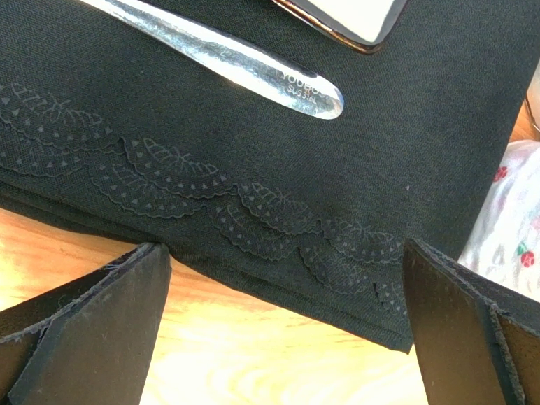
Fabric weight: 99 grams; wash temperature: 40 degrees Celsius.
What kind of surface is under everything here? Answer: It looks like a light-coloured wooden surface.
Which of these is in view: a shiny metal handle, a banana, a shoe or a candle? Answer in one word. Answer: Handle
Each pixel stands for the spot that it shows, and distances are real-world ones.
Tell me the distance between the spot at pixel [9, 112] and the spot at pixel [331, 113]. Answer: 10.5 centimetres.
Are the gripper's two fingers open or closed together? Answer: They are open, with a wide gap between them.
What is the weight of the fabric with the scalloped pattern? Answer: 99 grams
